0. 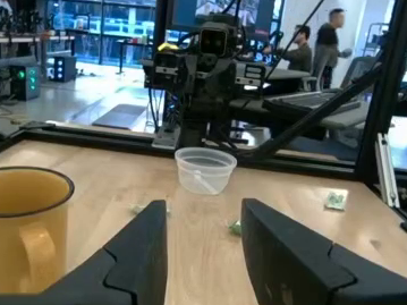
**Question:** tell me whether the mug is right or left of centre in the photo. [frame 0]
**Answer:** left

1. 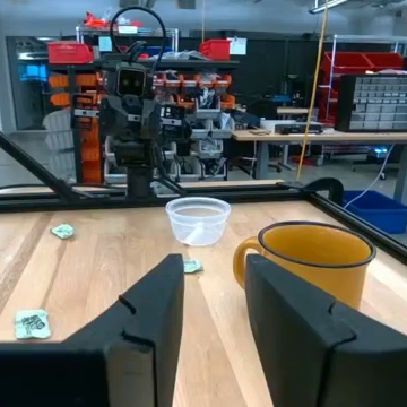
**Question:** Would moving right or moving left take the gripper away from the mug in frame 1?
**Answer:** left

